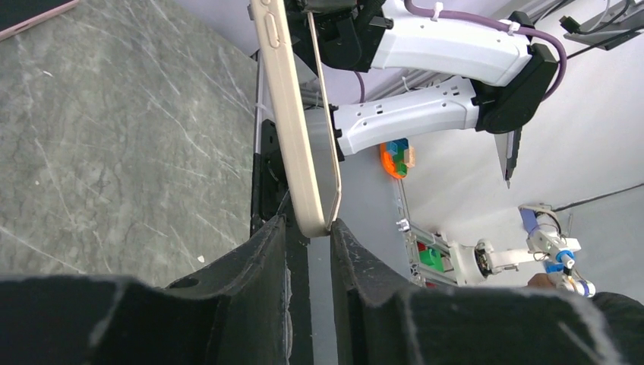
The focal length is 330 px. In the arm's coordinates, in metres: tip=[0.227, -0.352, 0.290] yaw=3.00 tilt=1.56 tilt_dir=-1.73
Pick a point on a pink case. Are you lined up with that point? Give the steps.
Pink case: at (20, 26)
Going straight down, the gripper lands at: (307, 223)
Offset right in the picture ≈ -0.186 m
Offset up in the picture ≈ 0.258 m
Picture right, in the arm's axes = (cos(yaw), sin(yaw)) = (cos(3.00), sin(3.00)) = (-0.990, 0.141)
Picture up, in the arm's axes = (-sin(yaw), cos(yaw)) = (-0.141, -0.990)
Move = offset right × picture right + offset up × picture up = -0.186 × (-0.990, 0.141) + 0.258 × (-0.141, -0.990) = (0.148, -0.282) m
Target = tip + move = (0.227, -0.352) + (0.148, -0.282) = (0.375, -0.634) m
Distance to move = √(0.148² + (-0.282)²) = 0.318 m
Lined up (within 0.02 m)? 0.318 ≥ 0.02, so no
